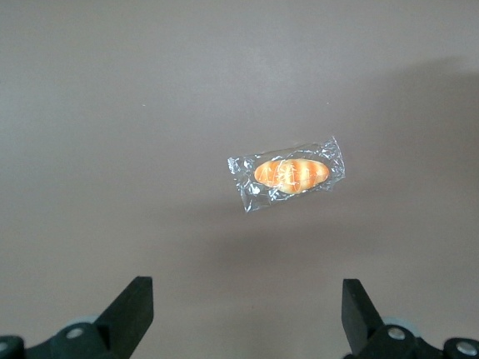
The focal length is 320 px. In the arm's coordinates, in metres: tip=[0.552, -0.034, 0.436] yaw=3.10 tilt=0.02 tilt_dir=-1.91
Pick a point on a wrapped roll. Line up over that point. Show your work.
Wrapped roll: at (287, 174)
Where the gripper would land: (259, 156)
Error right in the picture ~ 0.050 m
Error up in the picture ~ -0.031 m
Picture right, in the arm's axes = (cos(yaw), sin(yaw)) = (cos(3.10), sin(3.10)) = (-0.999, 0.042)
Picture up, in the arm's axes = (-sin(yaw), cos(yaw)) = (-0.042, -0.999)
Move = error right * picture right + error up * picture up = 0.050 * (-0.999, 0.042) + (-0.031) * (-0.042, -0.999) = (-0.049, 0.033) m
Target = tip + move = (0.552, -0.034) + (-0.049, 0.033) = (0.503, -0.001) m
Distance to move = sqrt((-0.049)**2 + 0.033**2) = 0.059 m
Lined up before the move (within 0.02 m)? 0.059 >= 0.02, so no
